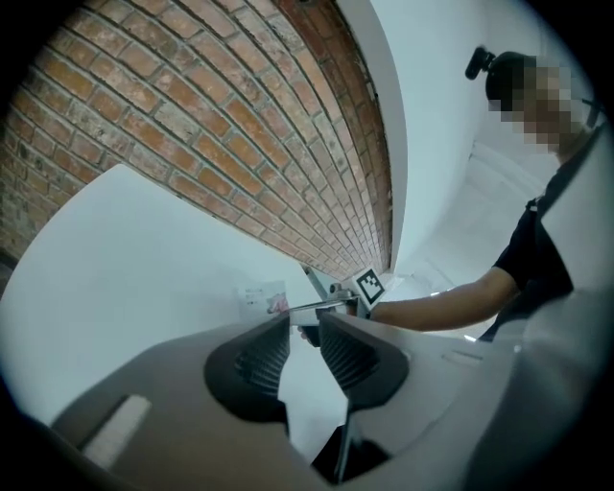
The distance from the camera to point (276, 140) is 35.0 cm.
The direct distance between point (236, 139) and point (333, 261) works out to 90.2 cm.
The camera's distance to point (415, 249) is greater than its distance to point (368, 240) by 94.0 cm.
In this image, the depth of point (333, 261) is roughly 102.0 cm.
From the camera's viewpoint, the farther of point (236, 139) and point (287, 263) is point (287, 263).
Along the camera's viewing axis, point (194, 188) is 32.2 cm out.
